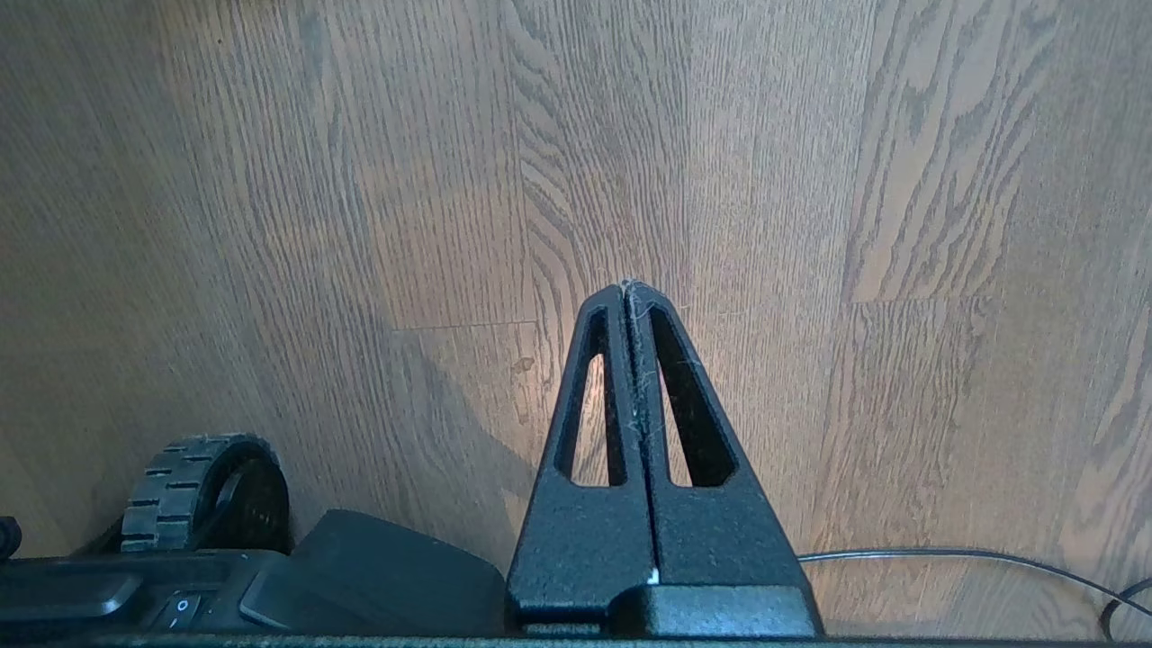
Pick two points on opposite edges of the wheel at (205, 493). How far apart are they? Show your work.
Physical size ~ 11.9 cm
Edges: (132, 494), (286, 492)
Size in pixels = sqrt((286 - 132)**2 + (494 - 492)**2) = 154 px
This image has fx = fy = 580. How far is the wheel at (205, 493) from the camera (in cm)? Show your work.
Distance = focal length * physical size / size in pixels = 580 * 11.9 / 154 = 44.8 cm
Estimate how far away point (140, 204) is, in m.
0.446
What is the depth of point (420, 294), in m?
0.472
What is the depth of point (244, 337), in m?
0.491
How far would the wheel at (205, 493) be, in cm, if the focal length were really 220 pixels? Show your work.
Distance = focal length * physical size / size in pixels = 220 * 11.9 / 154 = 17.0 cm
